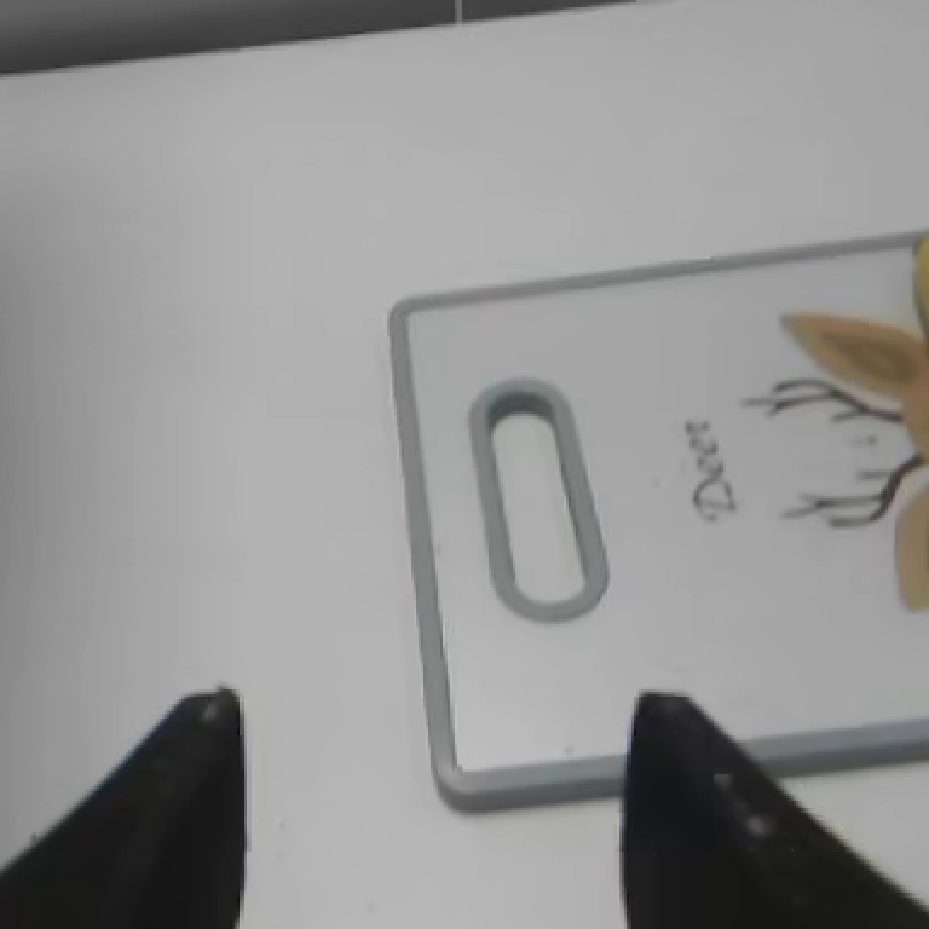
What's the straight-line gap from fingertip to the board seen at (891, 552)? 12.8 inches.
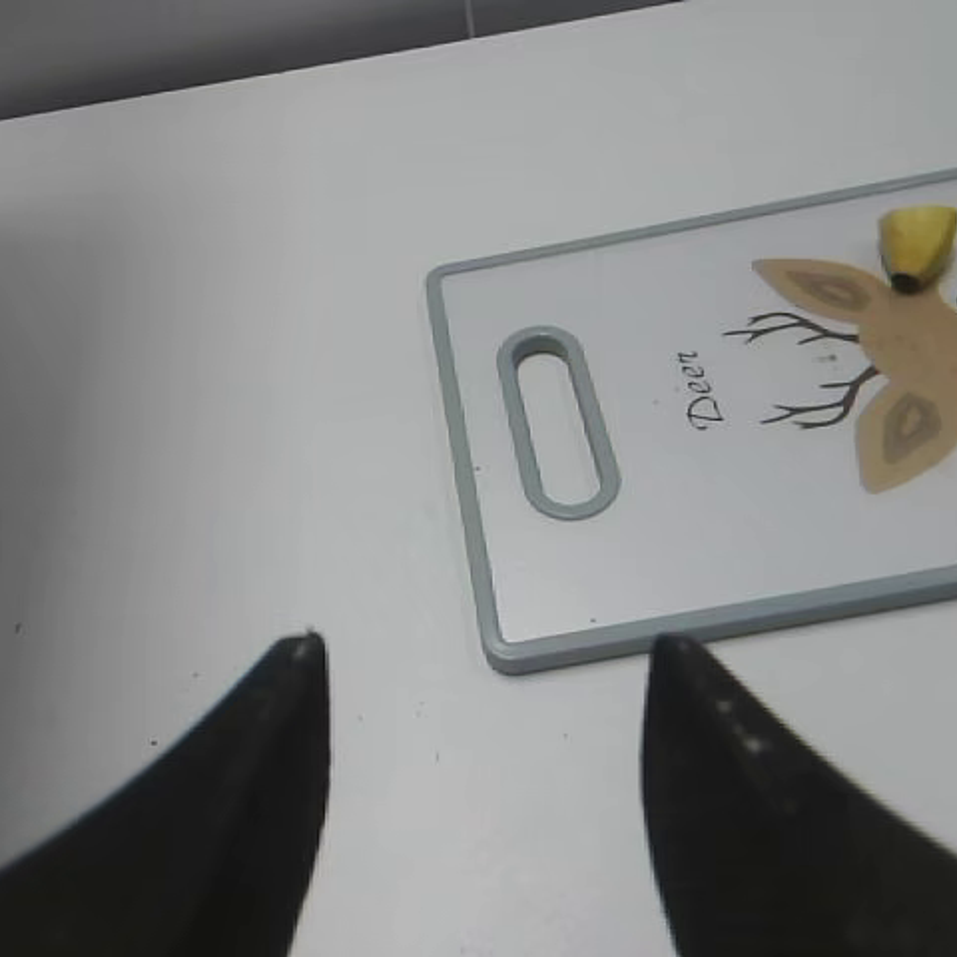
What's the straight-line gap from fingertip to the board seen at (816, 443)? 12.5 inches.
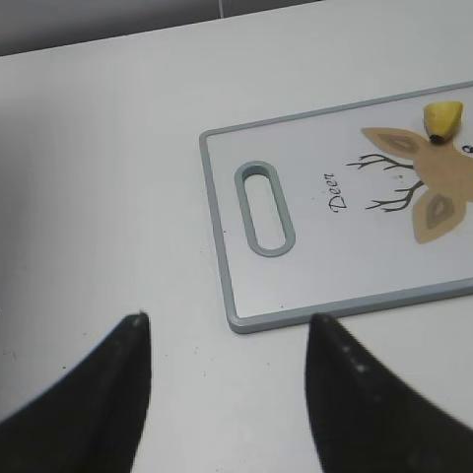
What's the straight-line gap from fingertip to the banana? 15.4 inches.
